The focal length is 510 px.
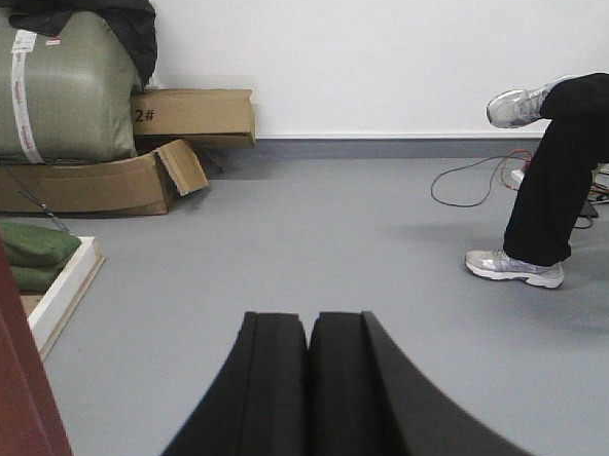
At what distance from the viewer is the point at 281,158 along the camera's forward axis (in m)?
2.529

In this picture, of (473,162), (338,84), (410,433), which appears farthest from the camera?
(473,162)

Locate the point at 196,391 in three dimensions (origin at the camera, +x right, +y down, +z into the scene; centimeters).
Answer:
(-26.4, 40.3, 126.8)

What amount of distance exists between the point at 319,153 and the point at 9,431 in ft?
6.854

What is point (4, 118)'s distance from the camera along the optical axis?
5.888 feet

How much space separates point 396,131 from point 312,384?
243.4 cm

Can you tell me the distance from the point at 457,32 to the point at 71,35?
1.545m

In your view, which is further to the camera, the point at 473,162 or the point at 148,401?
the point at 473,162

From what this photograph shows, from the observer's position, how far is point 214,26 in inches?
85.91

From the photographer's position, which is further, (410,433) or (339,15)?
(339,15)

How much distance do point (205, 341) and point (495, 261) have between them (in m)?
0.939

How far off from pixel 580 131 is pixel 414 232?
27.82 inches

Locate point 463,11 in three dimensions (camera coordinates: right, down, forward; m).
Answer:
(0.666, -0.910, 2.120)

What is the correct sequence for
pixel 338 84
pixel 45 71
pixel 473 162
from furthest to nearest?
pixel 473 162 → pixel 338 84 → pixel 45 71

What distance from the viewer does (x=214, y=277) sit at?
66.20 inches

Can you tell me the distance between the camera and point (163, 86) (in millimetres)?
2339

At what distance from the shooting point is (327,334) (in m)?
0.109

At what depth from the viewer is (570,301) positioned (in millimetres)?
1567

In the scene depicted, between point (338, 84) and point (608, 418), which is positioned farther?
point (338, 84)

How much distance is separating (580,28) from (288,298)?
171.8 centimetres

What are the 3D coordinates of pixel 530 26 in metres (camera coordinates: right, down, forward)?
(0.957, -0.859, 2.144)

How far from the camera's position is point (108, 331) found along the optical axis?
146.7 centimetres

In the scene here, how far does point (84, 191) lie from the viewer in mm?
1937
